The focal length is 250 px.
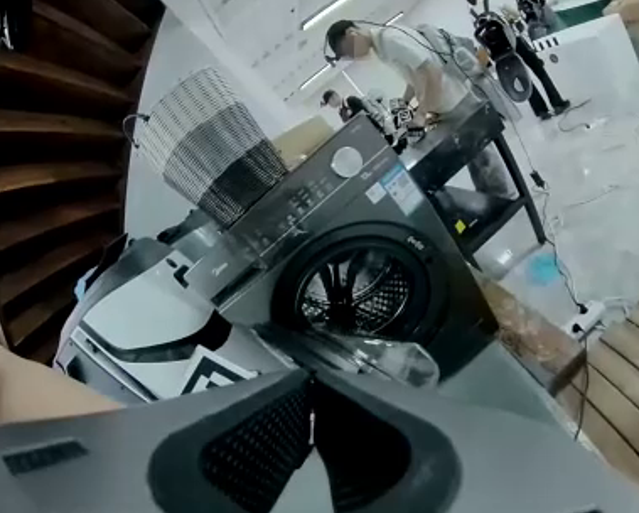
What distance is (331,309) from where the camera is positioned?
70.3cm

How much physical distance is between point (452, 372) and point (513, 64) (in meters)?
2.528

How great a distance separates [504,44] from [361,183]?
2445 millimetres

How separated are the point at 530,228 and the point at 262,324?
1.510 metres

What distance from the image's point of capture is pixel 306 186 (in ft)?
1.704

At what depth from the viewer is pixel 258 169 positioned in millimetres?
714

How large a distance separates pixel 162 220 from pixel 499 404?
7.091 ft

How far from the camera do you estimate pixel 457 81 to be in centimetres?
100.1

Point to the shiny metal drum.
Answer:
(359,291)

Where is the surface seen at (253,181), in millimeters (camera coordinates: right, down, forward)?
(-194, -219, 710)

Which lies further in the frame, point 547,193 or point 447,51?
point 547,193

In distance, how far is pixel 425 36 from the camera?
1.013 meters

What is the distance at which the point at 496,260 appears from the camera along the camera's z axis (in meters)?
1.244

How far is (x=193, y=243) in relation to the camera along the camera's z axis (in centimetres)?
138.6

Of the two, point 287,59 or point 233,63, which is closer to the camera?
point 233,63

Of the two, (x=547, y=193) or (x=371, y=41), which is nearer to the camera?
(x=371, y=41)

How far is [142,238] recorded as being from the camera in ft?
2.931

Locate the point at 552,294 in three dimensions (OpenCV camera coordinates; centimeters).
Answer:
(102.2, 18.3, 88.6)
